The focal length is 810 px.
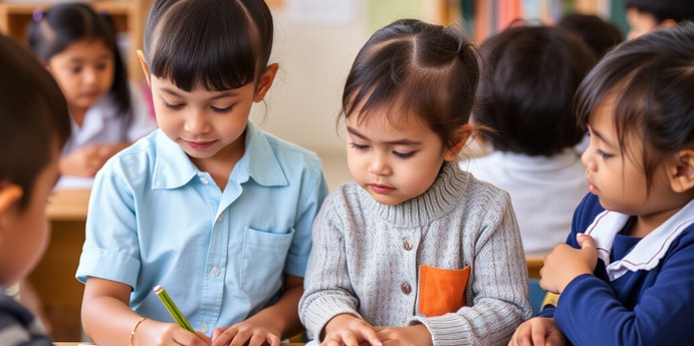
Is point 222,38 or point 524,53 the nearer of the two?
point 222,38

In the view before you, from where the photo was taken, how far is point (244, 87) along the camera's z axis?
1287 millimetres

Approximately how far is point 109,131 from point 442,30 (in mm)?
1970

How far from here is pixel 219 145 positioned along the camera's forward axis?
4.34 ft

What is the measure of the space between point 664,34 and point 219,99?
26.3 inches

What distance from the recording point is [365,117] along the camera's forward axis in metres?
1.24

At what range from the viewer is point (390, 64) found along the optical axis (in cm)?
125

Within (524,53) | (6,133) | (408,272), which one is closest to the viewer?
(6,133)

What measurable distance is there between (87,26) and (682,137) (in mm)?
2230

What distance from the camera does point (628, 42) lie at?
4.01ft

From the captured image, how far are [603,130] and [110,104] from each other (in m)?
2.19

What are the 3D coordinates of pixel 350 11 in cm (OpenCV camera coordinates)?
(2, -89, 449)

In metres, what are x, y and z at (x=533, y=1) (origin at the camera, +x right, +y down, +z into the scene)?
(0.97, -0.89, 4.25)

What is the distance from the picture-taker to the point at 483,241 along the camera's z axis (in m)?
1.29

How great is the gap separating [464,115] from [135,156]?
55 cm

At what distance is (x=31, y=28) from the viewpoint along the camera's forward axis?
292 cm

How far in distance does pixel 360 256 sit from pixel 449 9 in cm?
320

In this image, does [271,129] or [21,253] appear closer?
[21,253]

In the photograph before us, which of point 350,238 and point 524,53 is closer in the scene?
point 350,238

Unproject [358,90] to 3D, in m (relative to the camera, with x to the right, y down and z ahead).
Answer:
(0.02, -0.13, 1.26)

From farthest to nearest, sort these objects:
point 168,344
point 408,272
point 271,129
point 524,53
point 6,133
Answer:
point 271,129, point 524,53, point 408,272, point 168,344, point 6,133

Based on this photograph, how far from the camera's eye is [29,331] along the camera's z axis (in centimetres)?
83

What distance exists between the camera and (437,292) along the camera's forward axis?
128cm
